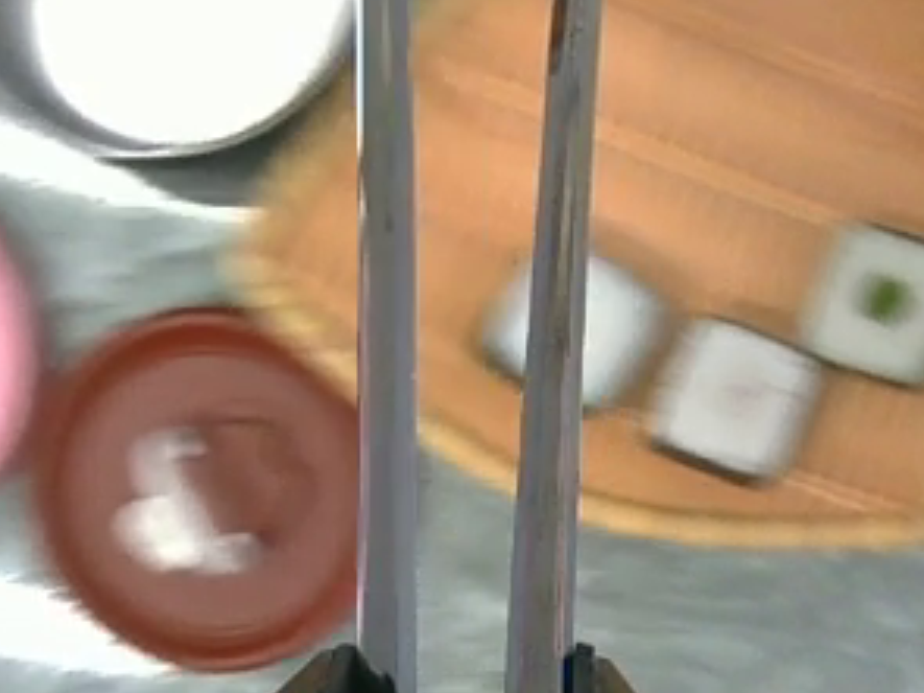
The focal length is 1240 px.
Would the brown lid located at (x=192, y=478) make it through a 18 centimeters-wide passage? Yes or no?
Yes
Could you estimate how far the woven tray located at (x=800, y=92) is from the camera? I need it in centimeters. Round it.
Roughly 37 centimeters
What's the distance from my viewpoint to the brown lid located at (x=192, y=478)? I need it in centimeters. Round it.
Roughly 38 centimeters
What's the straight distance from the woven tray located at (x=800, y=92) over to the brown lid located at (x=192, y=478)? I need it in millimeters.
Roughly 217 millimeters
